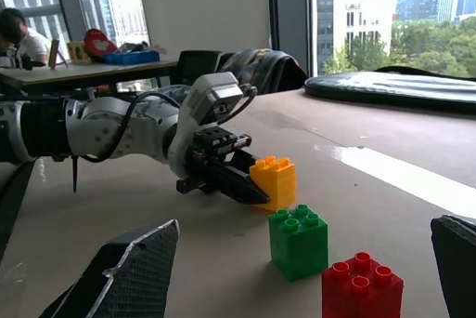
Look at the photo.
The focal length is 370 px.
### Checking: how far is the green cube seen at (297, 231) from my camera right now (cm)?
roughly 23.9 centimeters

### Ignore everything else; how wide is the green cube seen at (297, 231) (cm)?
roughly 3.9 centimeters

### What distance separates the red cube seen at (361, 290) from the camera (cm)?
roughly 17.7 centimeters

